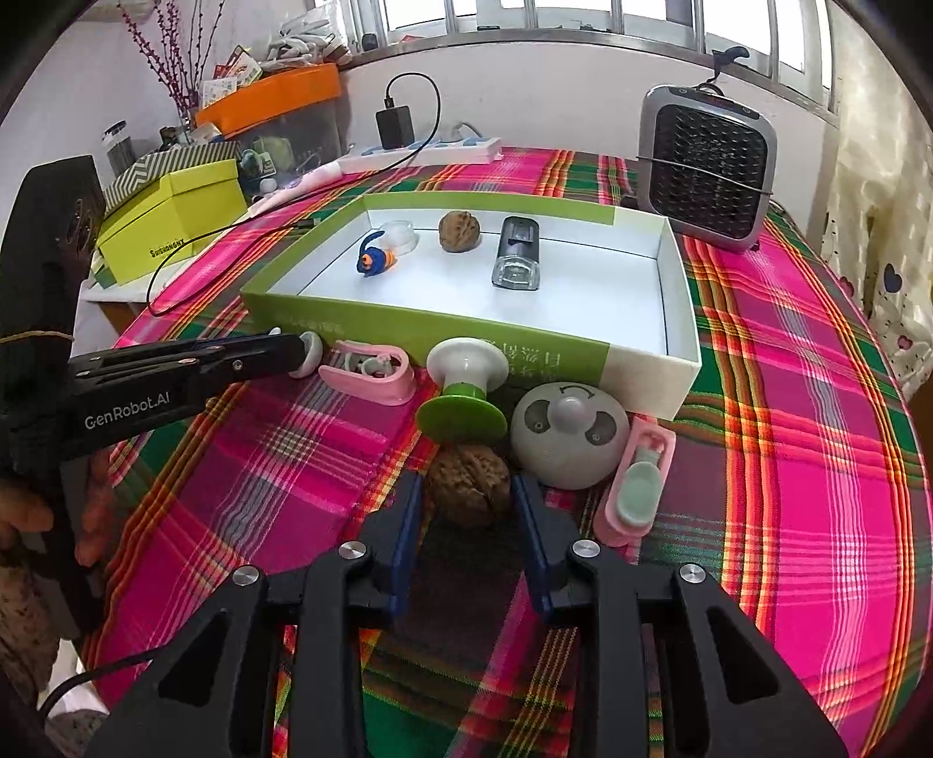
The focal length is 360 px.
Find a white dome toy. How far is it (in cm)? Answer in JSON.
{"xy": [568, 430], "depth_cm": 12.1}
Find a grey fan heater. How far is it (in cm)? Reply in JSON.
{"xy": [707, 154], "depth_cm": 17.8}
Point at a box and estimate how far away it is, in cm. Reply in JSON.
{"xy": [610, 319], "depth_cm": 18.0}
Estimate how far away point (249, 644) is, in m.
0.047
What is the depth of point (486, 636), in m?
0.096
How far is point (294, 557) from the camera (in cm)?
11.7
